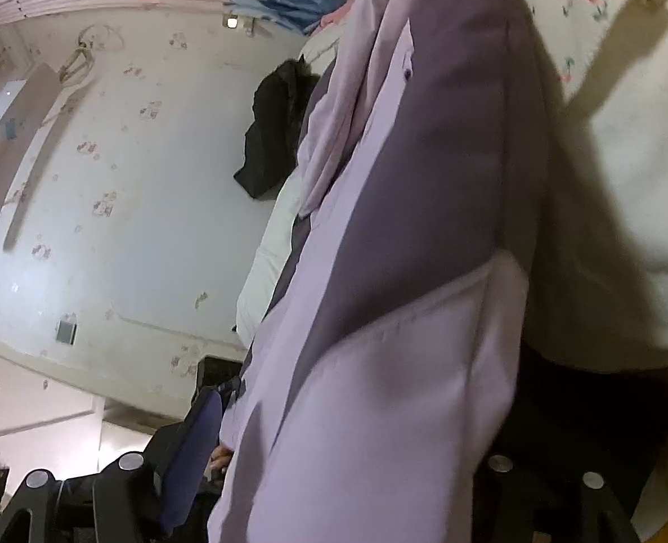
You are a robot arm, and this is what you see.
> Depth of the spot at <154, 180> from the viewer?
Around 145.2cm
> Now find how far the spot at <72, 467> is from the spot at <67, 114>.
Around 383.7cm
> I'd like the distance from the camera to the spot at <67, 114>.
Around 140.4cm
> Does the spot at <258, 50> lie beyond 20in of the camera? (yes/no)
Yes
